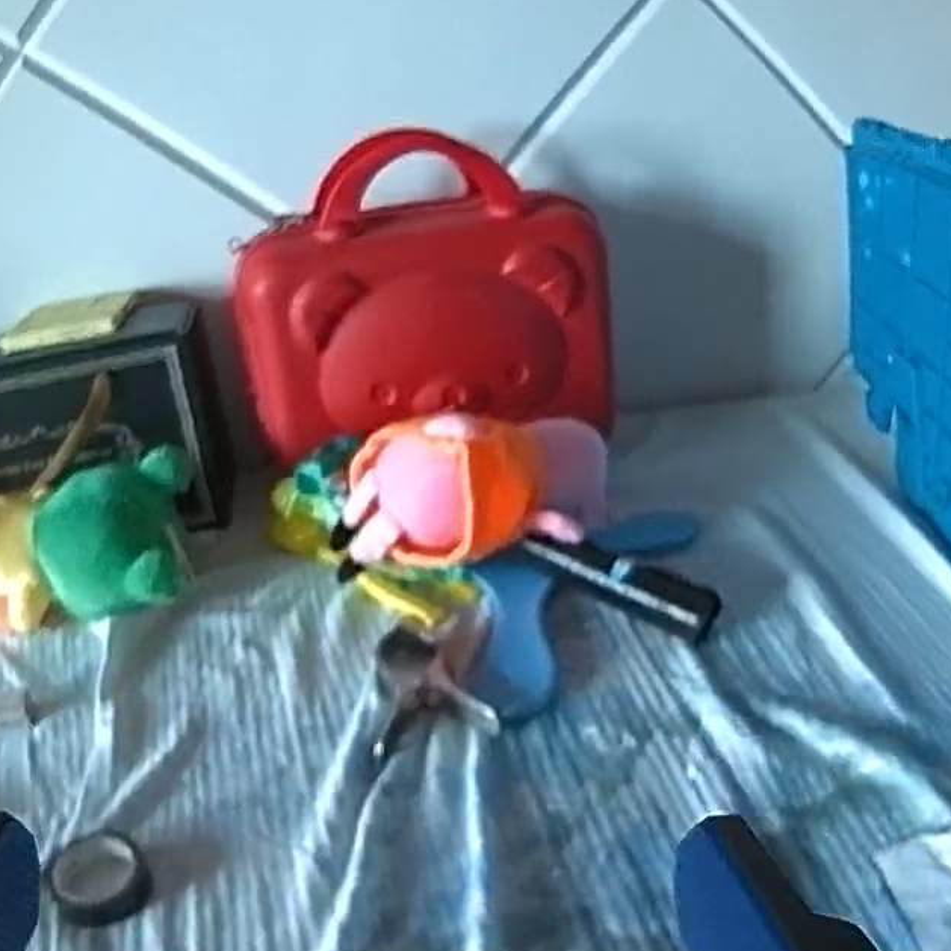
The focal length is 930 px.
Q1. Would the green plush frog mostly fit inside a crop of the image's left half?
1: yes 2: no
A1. 1

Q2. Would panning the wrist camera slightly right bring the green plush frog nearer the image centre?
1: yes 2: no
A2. 2

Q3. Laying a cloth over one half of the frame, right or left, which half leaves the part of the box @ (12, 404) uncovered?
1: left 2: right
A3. 2

